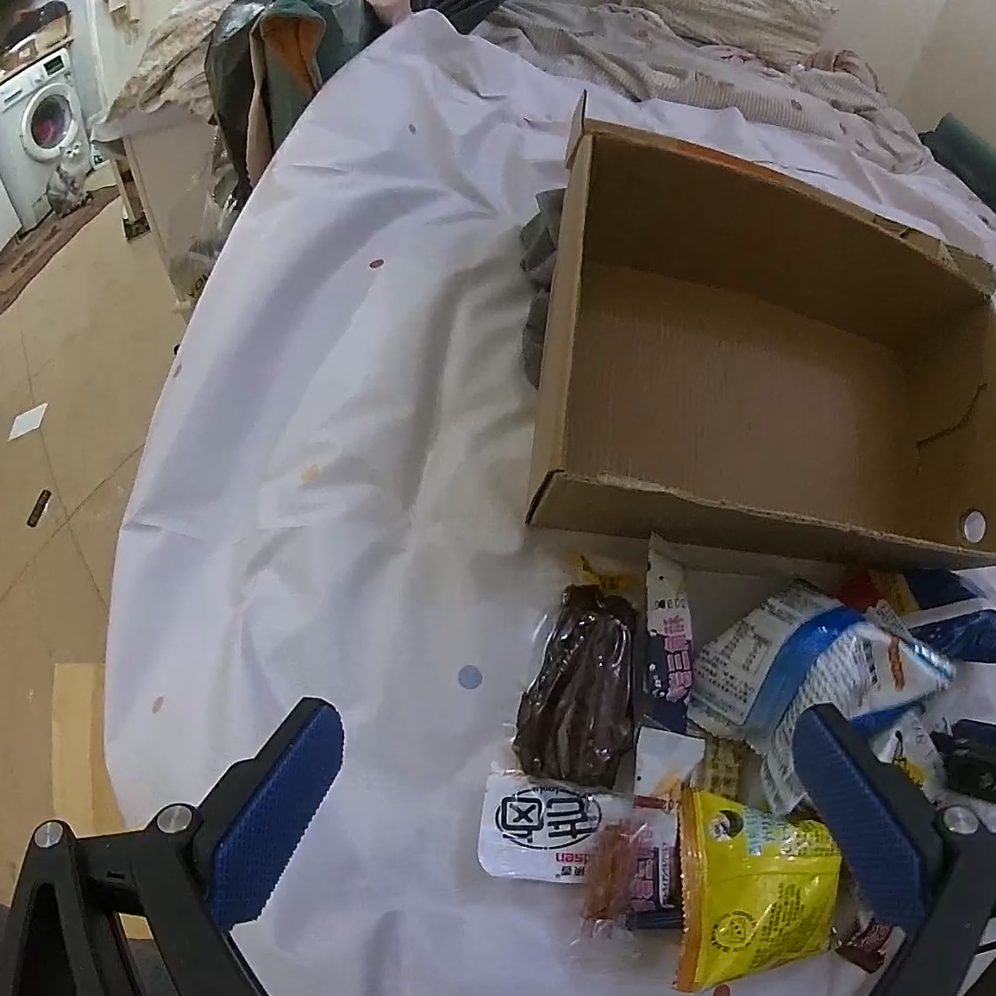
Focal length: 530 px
Working up from the photo's lower edge, would the yellow packet at (761,873) be met later than the dark snack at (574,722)?
Answer:
No.
To nest the dark snack onto the yellow packet at (761,873), which horizontal direction must the dark snack move as the camera sees it: right or left?
Answer:
Right.
In a mirror-image copy of this photo, is the dark snack to the right or left of the yellow packet at (761,873)?
Answer:
Right.
If the camera were level and pointing due south, would the cardboard box at (771,367) be toward the east or west?
Answer:
West.
